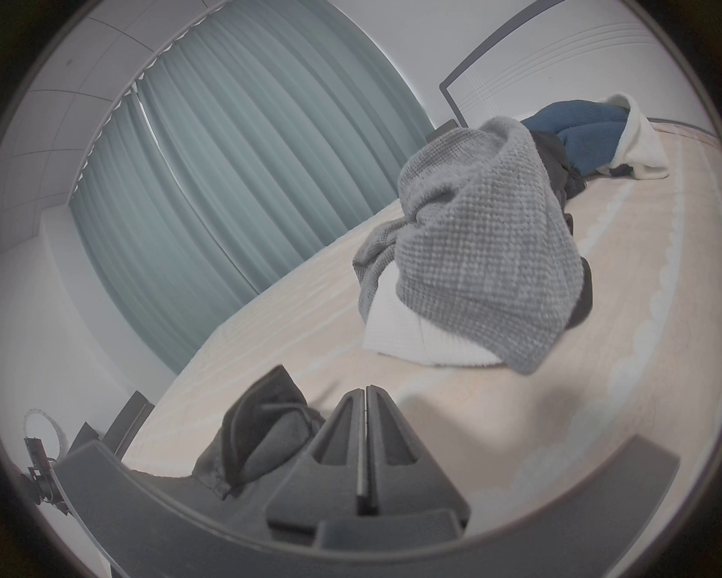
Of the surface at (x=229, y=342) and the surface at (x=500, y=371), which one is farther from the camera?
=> The surface at (x=229, y=342).
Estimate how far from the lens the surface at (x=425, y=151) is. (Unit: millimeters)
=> About 139 millimeters.
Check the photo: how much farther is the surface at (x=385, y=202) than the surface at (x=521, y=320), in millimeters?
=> About 1182 millimeters.
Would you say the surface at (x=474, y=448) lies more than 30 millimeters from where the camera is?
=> Yes.
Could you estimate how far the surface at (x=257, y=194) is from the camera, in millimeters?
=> About 1113 millimeters.
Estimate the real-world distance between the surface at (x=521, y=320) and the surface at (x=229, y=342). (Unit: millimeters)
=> About 673 millimeters.
